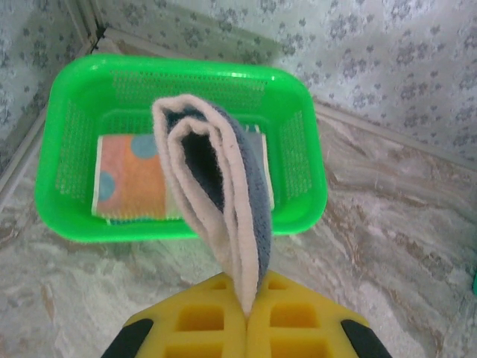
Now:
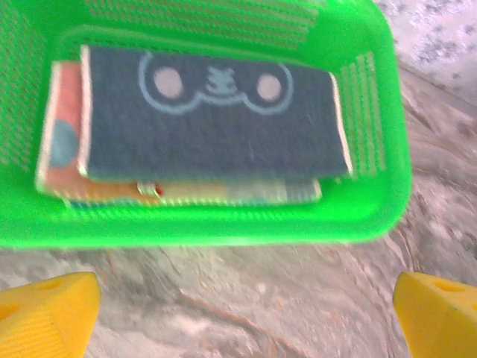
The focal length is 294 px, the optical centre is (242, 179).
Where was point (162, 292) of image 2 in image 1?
[168, 279]
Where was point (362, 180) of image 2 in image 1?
[300, 195]
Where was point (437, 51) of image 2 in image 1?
[364, 101]
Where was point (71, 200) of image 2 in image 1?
[110, 219]
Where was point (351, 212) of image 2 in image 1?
[289, 218]
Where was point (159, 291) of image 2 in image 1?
[166, 278]
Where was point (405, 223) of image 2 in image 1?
[346, 227]
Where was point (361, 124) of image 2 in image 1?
[298, 159]
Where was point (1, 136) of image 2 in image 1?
[72, 183]
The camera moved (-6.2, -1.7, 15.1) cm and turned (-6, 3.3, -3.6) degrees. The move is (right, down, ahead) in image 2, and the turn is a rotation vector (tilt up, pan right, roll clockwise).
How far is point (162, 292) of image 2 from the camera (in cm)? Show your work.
Same point in image 1: (168, 279)
Lens distortion: small
Corrected for the turn = (168, 279) rotated by (6, -3.3, 3.6) degrees = (147, 242)
Parallax in y = 242 − 292 = -50 px
Pixels from centre = 242 − 179 = 63 px
Depth = (focal length × move down − pixels from centre × move ahead) ÷ parallax = (294 × (-1.7) − 63 × 15.1) ÷ (-50) = (-499.8 − 951.3) ÷ (-50) = -1451.1 ÷ (-50) = 29.0 cm
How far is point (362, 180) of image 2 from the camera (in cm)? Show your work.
Same point in image 1: (300, 195)
Lens distortion: small
Corrected for the turn = (300, 195) rotated by (6, -3.3, 3.6) degrees = (282, 167)
Parallax in x = 282 − 362 = -80 px
Pixels from centre = 282 − 242 = 40 px
Depth = (focal length × move right − pixels from centre × move ahead) ÷ parallax = (294 × (-6.2) − 40 × 15.1) ÷ (-80) = (-1822.8 − 604) ÷ (-80) = -2426.8 ÷ (-80) = 30.3 cm
